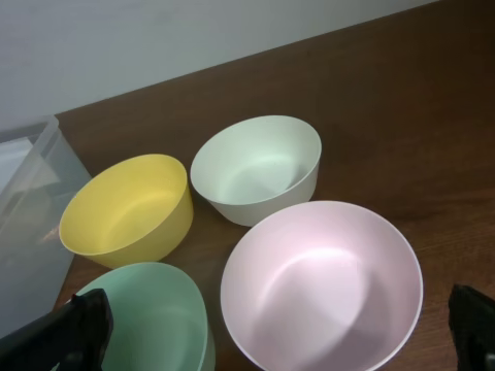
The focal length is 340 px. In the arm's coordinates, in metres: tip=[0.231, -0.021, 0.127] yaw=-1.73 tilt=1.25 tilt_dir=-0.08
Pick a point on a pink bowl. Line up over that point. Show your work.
Pink bowl: at (323, 281)
Spot straight below the gripper: below the picture
Error right in the picture ~ 0.007 m
Error up in the picture ~ 0.083 m
Picture right, in the arm's axes = (cos(yaw), sin(yaw)) = (cos(-1.73), sin(-1.73)) = (-0.159, -0.987)
Picture up, in the arm's axes = (-sin(yaw), cos(yaw)) = (0.987, -0.159)
Move = error right * picture right + error up * picture up = 0.007 * (-0.159, -0.987) + 0.083 * (0.987, -0.159) = (0.081, -0.020) m
Goal = tip + move = (0.231, -0.021) + (0.081, -0.020) = (0.312, -0.041) m
Distance to move = sqrt(0.081**2 + (-0.020)**2) = 0.083 m
Lined up before moving (within 0.02 m)? 0.083 >= 0.02, so no
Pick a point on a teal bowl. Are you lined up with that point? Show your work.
Teal bowl: at (161, 340)
Spot straight below the gripper: below the picture
Error right in the picture ~ -0.116 m
Error up in the picture ~ 0.052 m
Picture right, in the arm's axes = (cos(yaw), sin(yaw)) = (cos(-1.73), sin(-1.73)) = (-0.159, -0.987)
Picture up, in the arm's axes = (-sin(yaw), cos(yaw)) = (0.987, -0.159)
Move = error right * picture right + error up * picture up = -0.116 * (-0.159, -0.987) + 0.052 * (0.987, -0.159) = (0.070, 0.106) m
Goal = tip + move = (0.231, -0.021) + (0.070, 0.106) = (0.301, 0.085) m
Distance to move = sqrt(0.070**2 + 0.106**2) = 0.127 m
Lined up (within 0.02 m)? 0.127 >= 0.02, so no
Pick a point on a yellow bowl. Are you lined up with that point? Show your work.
Yellow bowl: at (126, 220)
Spot straight below the gripper: below the picture
Error right in the picture ~ -0.187 m
Error up in the picture ~ 0.179 m
Picture right, in the arm's axes = (cos(yaw), sin(yaw)) = (cos(-1.73), sin(-1.73)) = (-0.159, -0.987)
Picture up, in the arm's axes = (-sin(yaw), cos(yaw)) = (0.987, -0.159)
Move = error right * picture right + error up * picture up = -0.187 * (-0.159, -0.987) + 0.179 * (0.987, -0.159) = (0.206, 0.156) m
Goal = tip + move = (0.231, -0.021) + (0.206, 0.156) = (0.437, 0.135) m
Distance to move = sqrt(0.206**2 + 0.156**2) = 0.258 m
Lined up (within 0.02 m)? 0.258 >= 0.02, so no
